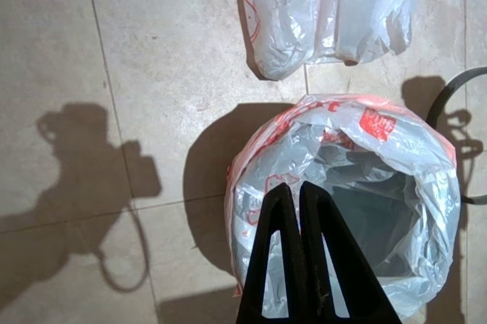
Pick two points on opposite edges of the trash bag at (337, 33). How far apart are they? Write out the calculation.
Actual size ~ 23.1 cm
Edges: (248, 33), (410, 33)
Apparent size = 410 - 248 = 162 px
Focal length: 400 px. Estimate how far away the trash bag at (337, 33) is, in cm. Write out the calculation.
Distance from the camera = focal length * actual size / apparent size = 400 * 23.1 / 162 = 57.0 cm
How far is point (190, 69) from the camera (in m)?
0.64
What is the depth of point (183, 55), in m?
0.63
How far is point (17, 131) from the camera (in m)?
0.61
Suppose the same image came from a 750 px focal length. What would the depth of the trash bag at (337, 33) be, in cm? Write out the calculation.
Distance from the camera = focal length * actual size / apparent size = 750 * 23.1 / 162 = 106.9 cm
